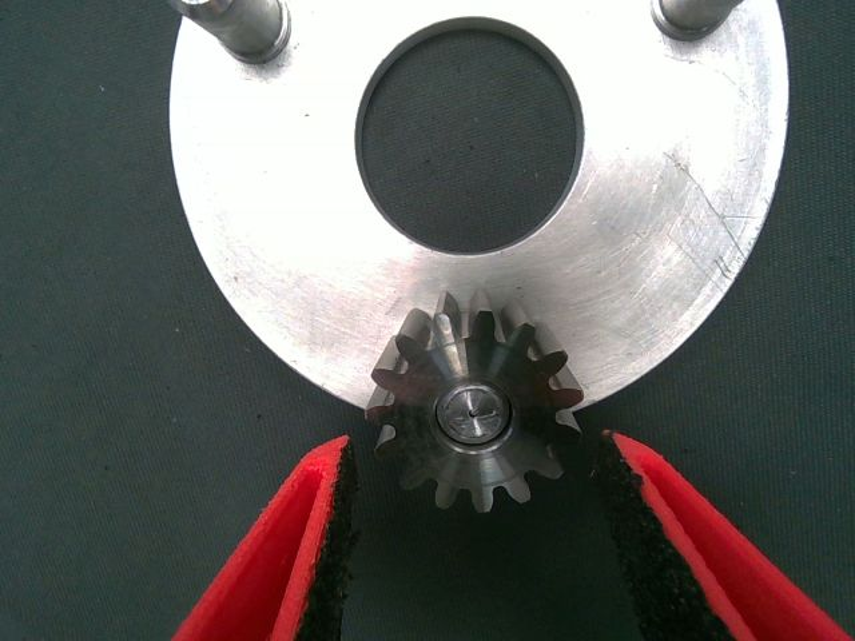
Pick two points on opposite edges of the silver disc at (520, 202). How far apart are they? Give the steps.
Actual size ≈ 13.5 cm
Opposite edges: (183, 202), (768, 202)
Size in the image = 768 - 183 = 585 px
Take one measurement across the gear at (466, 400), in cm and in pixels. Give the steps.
Actual size ≈ 3.8 cm
Opposite edges: (377, 364), (563, 439)
Size in the image = √((563 - 377)² + (439 - 364)²) = 201 px
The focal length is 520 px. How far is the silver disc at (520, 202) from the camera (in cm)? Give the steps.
Depth = focal length · actual size / size in the image = 520 · 13.5 / 585 = 12.0 cm
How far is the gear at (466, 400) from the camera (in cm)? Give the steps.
Depth = focal length · actual size / size in the image = 520 · 3.8 / 201 = 9.8 cm
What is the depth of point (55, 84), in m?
0.123
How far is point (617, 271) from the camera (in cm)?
12.0
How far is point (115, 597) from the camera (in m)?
0.151
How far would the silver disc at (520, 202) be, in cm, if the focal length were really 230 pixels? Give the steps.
Depth = focal length · actual size / size in the image = 230 · 13.5 / 585 = 5.3 cm
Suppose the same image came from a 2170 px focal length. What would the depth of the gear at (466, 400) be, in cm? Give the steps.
Depth = focal length · actual size / size in the image = 2170 · 3.8 / 201 = 41.0 cm
